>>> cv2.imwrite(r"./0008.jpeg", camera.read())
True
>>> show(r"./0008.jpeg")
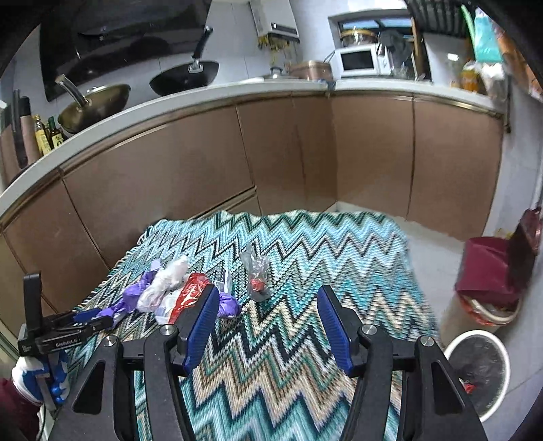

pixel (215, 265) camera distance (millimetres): 357
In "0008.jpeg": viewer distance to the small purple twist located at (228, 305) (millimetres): 240
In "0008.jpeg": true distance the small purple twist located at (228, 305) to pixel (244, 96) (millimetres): 661
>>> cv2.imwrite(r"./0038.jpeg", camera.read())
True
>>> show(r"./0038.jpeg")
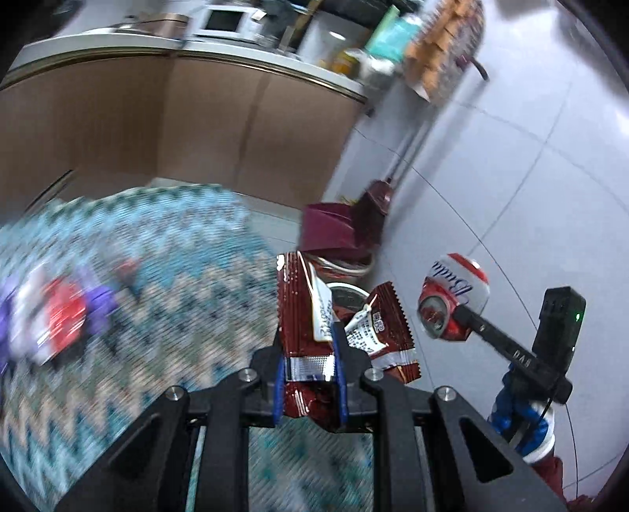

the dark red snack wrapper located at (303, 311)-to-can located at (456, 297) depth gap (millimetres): 129
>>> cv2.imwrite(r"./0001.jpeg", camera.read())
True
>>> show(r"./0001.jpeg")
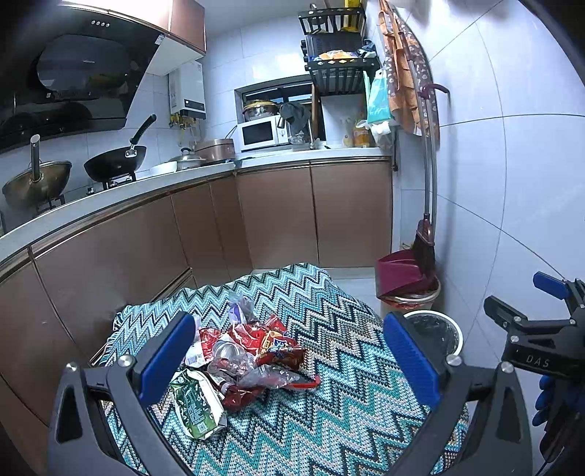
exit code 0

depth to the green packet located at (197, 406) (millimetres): 237
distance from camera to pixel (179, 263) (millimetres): 796
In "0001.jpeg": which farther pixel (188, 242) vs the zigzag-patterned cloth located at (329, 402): pixel (188, 242)
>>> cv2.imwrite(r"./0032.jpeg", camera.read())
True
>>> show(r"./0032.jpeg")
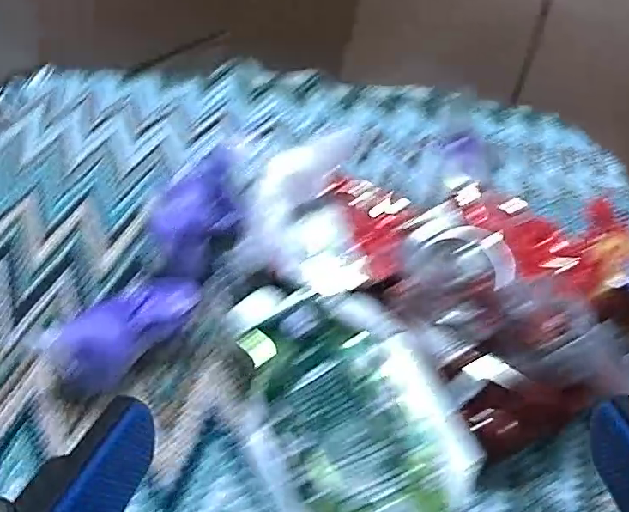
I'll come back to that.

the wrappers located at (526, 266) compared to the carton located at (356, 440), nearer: carton
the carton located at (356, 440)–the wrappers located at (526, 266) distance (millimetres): 126
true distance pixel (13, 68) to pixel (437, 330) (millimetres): 440
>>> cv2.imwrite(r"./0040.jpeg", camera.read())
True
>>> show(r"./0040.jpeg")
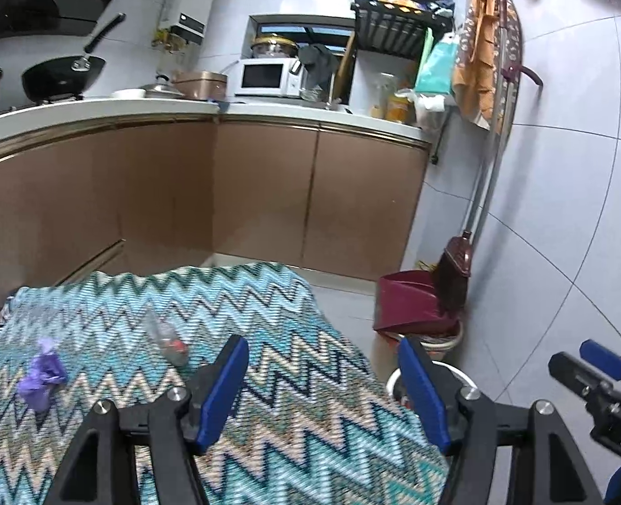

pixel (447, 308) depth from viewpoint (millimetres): 669
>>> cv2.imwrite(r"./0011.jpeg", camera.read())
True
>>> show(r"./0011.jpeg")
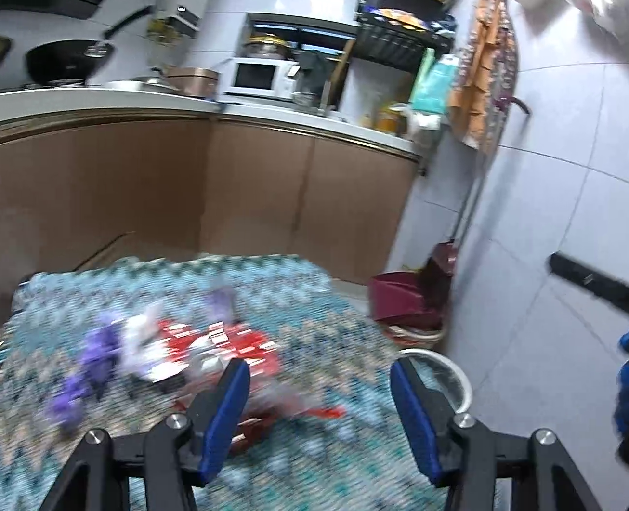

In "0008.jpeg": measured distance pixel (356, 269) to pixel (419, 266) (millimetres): 784
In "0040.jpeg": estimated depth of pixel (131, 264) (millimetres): 717
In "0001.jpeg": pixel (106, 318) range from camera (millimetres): 444
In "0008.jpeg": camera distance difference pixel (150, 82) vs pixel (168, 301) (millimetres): 332
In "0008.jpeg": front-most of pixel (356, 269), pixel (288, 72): pixel (356, 269)
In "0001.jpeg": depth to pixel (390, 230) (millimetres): 1230
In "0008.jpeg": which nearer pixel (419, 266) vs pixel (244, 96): pixel (244, 96)
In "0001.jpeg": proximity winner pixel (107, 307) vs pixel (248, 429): pixel (248, 429)
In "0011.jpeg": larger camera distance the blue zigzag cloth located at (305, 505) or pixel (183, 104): pixel (183, 104)
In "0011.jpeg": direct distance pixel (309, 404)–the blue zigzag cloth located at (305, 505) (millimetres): 105
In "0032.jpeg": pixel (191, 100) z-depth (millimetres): 434
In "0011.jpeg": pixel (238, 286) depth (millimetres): 507
